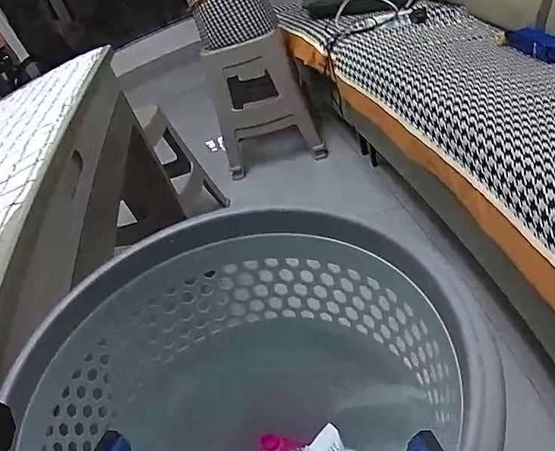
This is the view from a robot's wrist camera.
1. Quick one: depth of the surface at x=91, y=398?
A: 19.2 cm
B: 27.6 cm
B
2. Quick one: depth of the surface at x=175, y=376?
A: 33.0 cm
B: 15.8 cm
A
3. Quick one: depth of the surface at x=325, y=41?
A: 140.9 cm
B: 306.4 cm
A
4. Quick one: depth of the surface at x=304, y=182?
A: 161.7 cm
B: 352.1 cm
A
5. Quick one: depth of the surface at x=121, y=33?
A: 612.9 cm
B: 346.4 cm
B
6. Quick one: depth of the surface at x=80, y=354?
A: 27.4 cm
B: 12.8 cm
A
